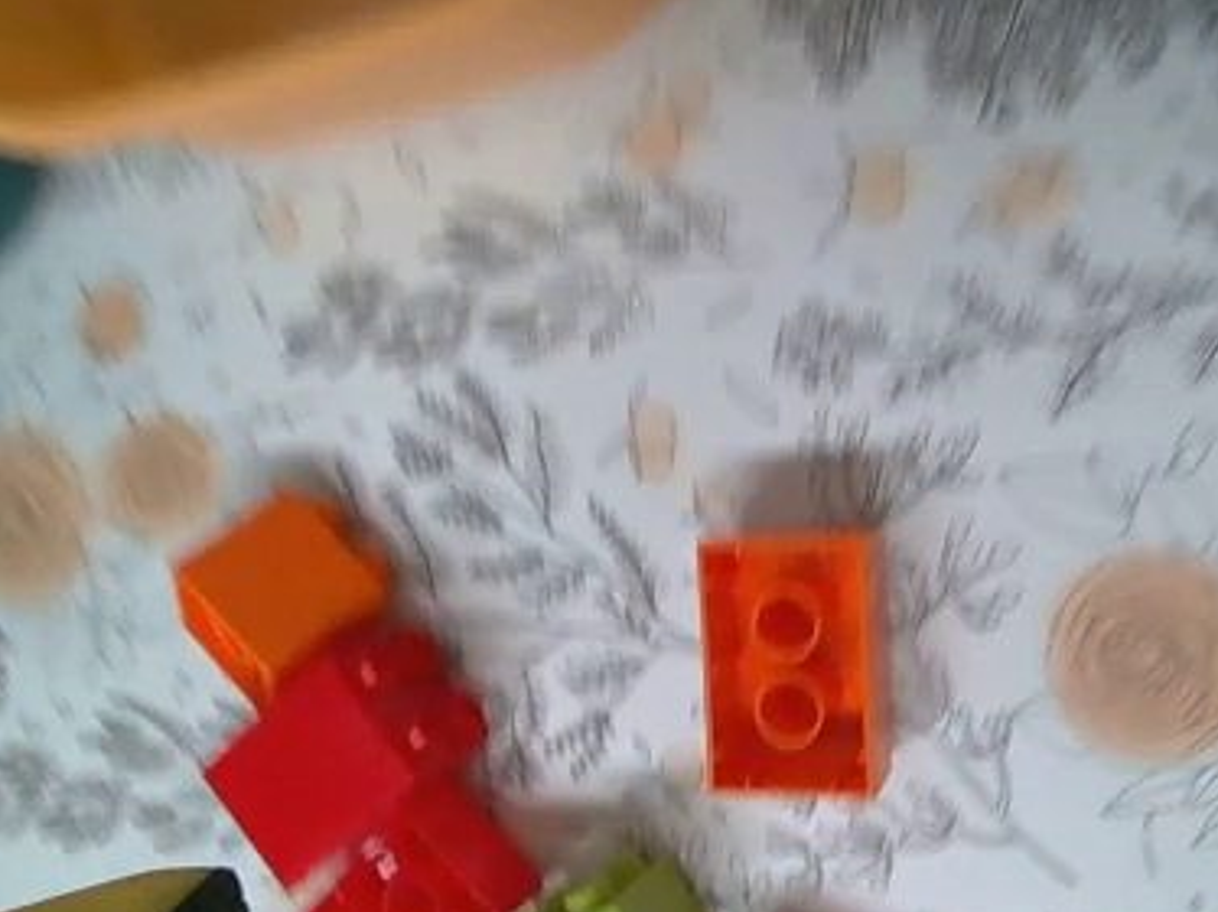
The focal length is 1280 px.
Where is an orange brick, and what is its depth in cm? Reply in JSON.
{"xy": [786, 662], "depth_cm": 23.7}
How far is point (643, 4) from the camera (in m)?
0.250
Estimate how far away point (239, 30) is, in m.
0.279
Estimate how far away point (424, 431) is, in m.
0.274
